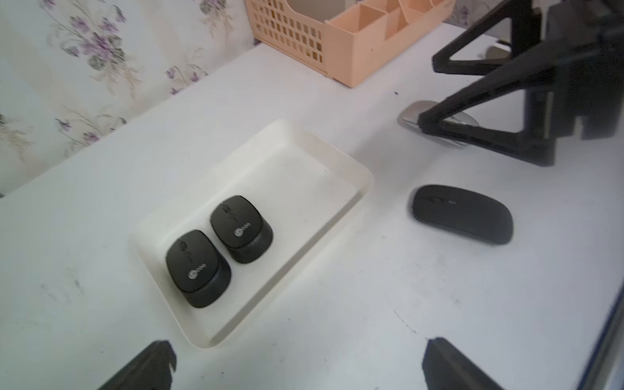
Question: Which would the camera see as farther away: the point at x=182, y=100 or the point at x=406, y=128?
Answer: the point at x=182, y=100

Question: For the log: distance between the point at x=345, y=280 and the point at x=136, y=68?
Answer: approx. 0.526 m

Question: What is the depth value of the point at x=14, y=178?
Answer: approx. 0.442 m

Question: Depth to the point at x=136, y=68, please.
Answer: approx. 0.496 m

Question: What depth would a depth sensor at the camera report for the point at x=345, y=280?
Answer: approx. 0.307 m

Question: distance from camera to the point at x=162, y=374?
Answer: approx. 0.086 m

